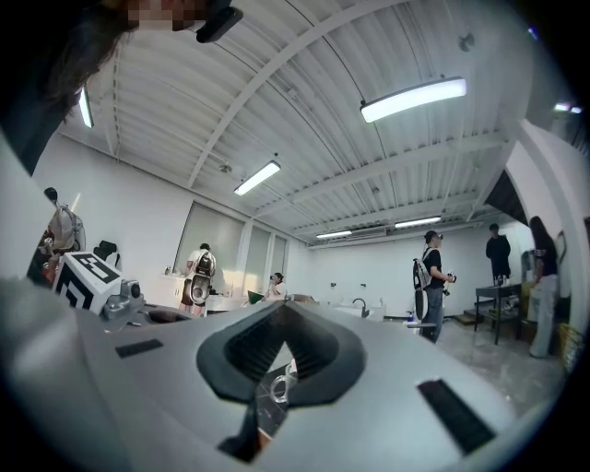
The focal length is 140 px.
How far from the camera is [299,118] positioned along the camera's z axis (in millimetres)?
1391

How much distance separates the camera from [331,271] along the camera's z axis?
4.699 metres

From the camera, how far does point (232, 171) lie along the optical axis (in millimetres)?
2019

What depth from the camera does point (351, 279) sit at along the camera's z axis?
426.5 centimetres

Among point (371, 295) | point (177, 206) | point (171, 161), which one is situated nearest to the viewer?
point (171, 161)

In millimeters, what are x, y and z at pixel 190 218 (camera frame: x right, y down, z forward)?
(-2249, -393, 2740)

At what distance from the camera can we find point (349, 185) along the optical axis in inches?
97.35

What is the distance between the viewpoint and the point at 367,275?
3.992 metres

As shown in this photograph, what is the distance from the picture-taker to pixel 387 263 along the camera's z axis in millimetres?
3693

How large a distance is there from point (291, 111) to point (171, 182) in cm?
272.6

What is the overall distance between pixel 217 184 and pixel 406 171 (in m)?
3.716

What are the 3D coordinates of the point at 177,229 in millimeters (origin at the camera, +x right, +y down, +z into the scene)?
(-2362, -133, 2454)

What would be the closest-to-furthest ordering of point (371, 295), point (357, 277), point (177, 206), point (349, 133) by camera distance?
1. point (349, 133)
2. point (177, 206)
3. point (371, 295)
4. point (357, 277)

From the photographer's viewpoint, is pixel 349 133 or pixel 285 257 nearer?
pixel 349 133

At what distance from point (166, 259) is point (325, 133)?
3.522 m

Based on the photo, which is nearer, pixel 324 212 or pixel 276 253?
pixel 324 212

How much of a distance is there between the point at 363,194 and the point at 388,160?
38.87 inches

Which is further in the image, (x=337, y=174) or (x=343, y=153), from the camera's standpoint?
(x=337, y=174)

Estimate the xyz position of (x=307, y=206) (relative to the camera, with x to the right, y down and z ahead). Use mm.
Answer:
(419, -720, 3350)

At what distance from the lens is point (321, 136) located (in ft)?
5.268

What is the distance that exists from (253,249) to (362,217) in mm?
3111

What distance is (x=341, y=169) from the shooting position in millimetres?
2110

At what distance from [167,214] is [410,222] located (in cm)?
544.9
